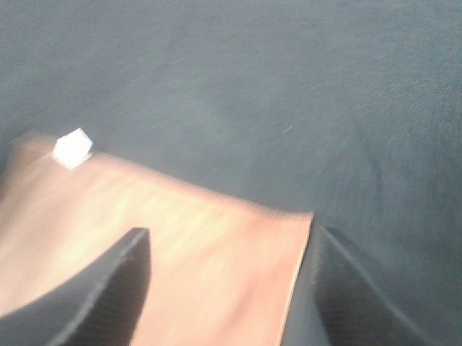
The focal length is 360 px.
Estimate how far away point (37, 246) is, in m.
0.365
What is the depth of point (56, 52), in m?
0.485
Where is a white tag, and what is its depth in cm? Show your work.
Pixel: (71, 151)
Edges: (57, 160), (88, 137)
Size in pixels = √((88 − 57)² + (160 − 137)²) = 39 px
Actual size ≈ 4.2 cm
Distance from the camera = focal length × actual size / size in pixels = 360 × 4.2 / 39 = 38.8 cm
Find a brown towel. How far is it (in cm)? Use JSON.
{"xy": [227, 252], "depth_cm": 33.2}
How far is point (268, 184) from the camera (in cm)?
35.4
